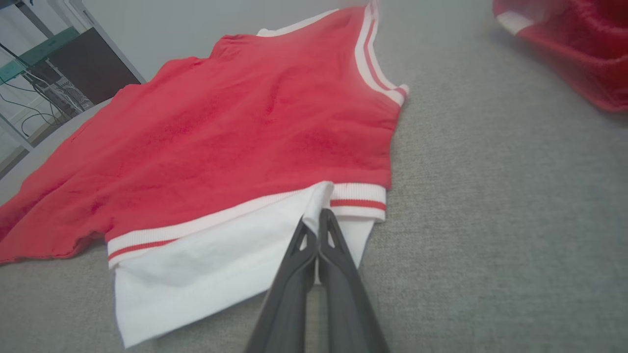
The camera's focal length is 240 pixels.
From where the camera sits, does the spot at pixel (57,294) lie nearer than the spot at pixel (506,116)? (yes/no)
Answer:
No
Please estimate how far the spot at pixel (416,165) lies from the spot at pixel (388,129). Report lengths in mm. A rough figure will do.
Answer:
25
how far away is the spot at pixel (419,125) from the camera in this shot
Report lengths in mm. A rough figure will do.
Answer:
134
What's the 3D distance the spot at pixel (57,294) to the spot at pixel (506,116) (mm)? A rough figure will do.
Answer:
312
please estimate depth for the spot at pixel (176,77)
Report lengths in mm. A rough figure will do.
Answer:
318
